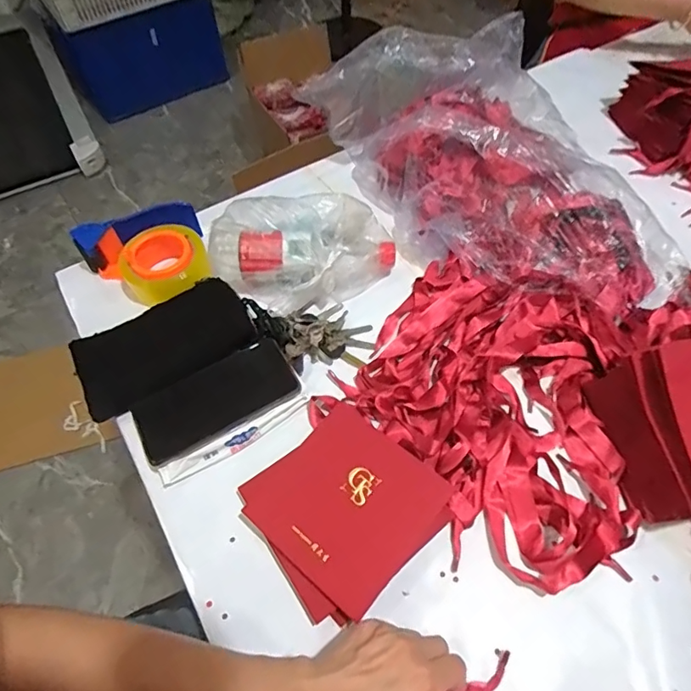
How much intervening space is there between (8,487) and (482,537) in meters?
1.403

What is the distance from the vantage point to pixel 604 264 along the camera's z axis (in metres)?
0.563

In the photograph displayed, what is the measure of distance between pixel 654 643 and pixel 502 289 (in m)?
0.360

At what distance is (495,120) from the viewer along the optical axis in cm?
66.7

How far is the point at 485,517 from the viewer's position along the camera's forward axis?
459 mm

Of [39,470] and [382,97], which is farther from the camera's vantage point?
[39,470]

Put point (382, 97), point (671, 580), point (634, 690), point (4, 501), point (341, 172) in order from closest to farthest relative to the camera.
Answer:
point (634, 690) < point (671, 580) < point (382, 97) < point (341, 172) < point (4, 501)

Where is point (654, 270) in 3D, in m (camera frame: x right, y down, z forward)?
(0.373, -0.090, 0.592)

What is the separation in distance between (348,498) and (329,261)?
26.7cm

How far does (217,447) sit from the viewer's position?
1.649 feet

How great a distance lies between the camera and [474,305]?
565mm

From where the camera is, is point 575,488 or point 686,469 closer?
point 686,469

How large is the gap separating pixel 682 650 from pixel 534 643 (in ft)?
0.391

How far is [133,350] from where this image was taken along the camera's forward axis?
1.875 ft

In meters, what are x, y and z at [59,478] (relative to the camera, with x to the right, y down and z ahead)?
(-0.781, 0.363, 1.345)

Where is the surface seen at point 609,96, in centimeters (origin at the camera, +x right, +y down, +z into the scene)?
(43.0, -40.5, 80.0)

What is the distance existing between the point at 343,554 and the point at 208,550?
13.1cm

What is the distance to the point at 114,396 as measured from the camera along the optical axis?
53.4 centimetres

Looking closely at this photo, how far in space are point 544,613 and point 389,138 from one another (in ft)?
1.863

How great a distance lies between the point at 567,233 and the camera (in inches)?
23.08

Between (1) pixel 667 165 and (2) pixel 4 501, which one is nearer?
(1) pixel 667 165

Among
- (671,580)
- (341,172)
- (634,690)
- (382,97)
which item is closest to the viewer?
(634,690)

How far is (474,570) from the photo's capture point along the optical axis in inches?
17.30
